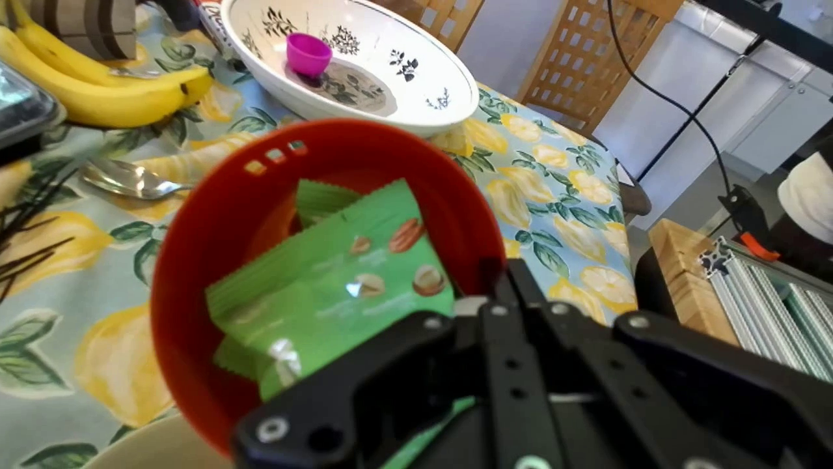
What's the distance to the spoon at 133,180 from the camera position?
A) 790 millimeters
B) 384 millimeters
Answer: B)
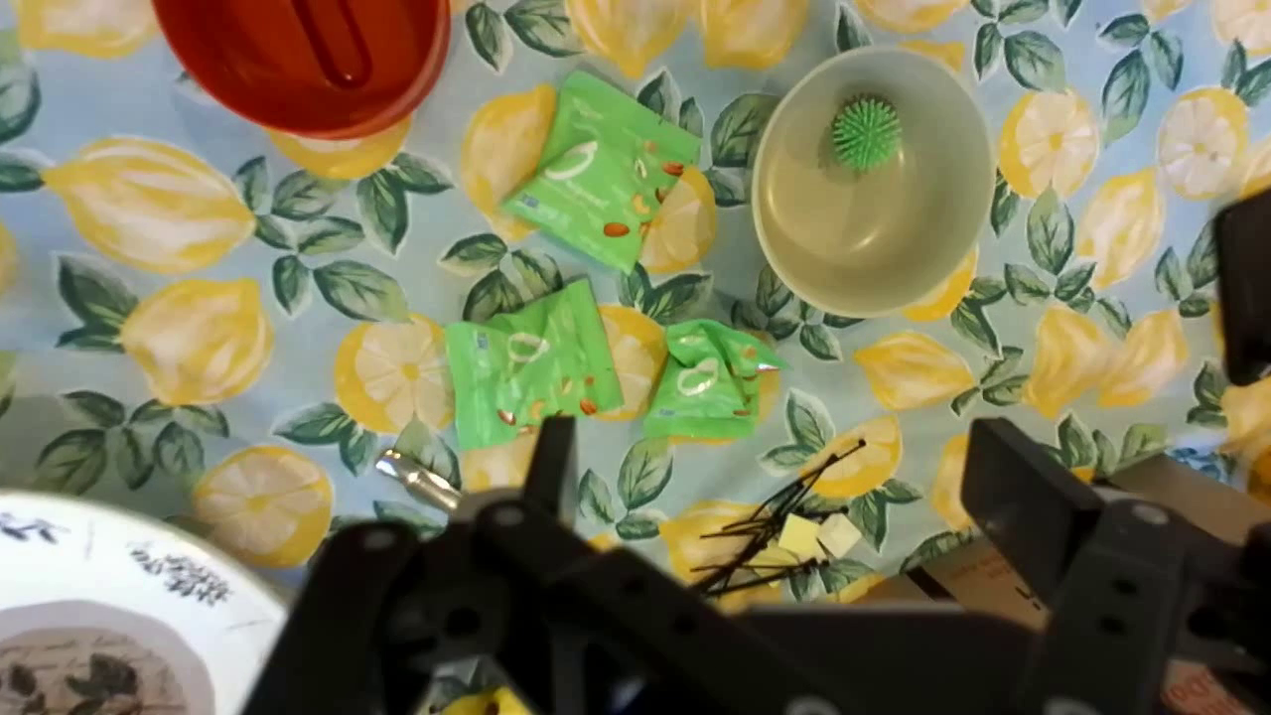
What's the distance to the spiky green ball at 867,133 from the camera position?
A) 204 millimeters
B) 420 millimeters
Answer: B)
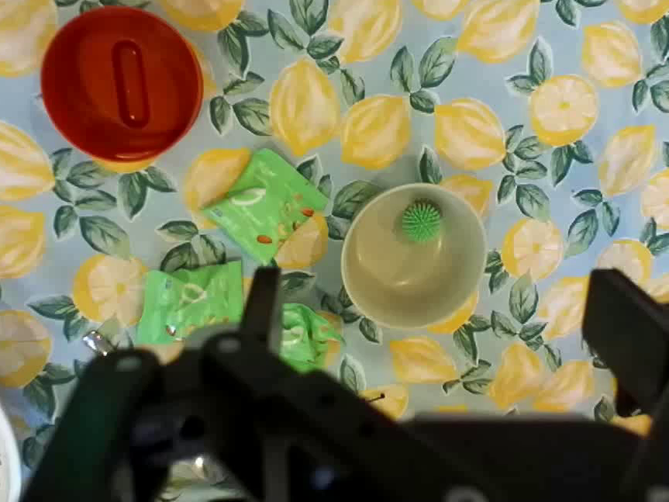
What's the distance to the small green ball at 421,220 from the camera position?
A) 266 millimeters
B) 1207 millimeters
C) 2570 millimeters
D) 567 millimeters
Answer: D)
